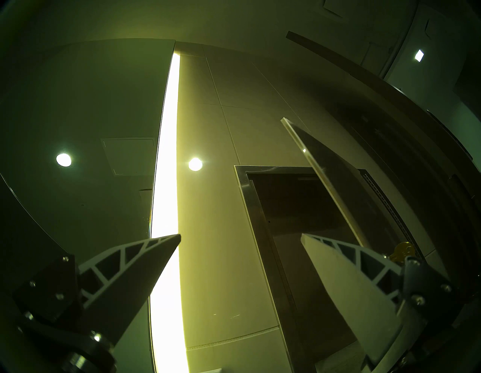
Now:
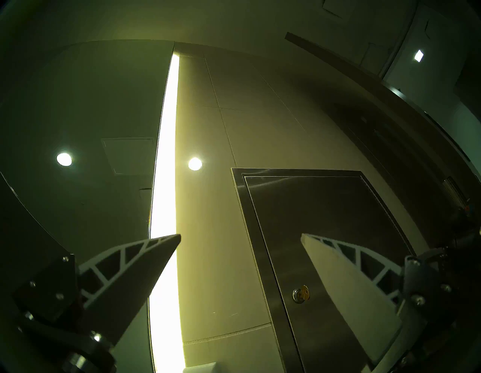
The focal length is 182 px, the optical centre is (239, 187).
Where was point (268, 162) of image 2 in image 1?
[271, 160]
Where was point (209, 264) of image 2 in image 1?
[213, 266]
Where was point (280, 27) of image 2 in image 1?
[281, 27]
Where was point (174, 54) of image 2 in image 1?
[175, 53]
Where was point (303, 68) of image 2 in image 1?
[304, 67]
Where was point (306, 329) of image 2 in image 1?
[315, 332]
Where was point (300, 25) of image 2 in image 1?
[301, 24]
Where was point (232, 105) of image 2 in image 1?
[234, 104]
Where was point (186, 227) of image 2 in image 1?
[188, 228]
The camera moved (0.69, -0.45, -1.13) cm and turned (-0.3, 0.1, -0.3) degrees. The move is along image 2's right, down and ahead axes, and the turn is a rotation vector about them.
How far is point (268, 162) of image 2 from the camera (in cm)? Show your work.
Match in image 1: (271, 160)
Lens distortion: small
Without the rotation = (271, 160) rotated by (0.3, -0.1, 0.3) degrees = (271, 159)
Disparity in x = 271 - 268 = 3 px, too small to triangulate
Depth ≈ 47.1 cm
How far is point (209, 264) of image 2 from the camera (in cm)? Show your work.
Match in image 1: (213, 266)
Lens distortion: small
Without the rotation = (213, 266) rotated by (0.3, -0.1, 0.3) degrees = (212, 265)
Disparity in x = 212 - 209 = 3 px, too small to triangulate
Depth ≈ 27.5 cm
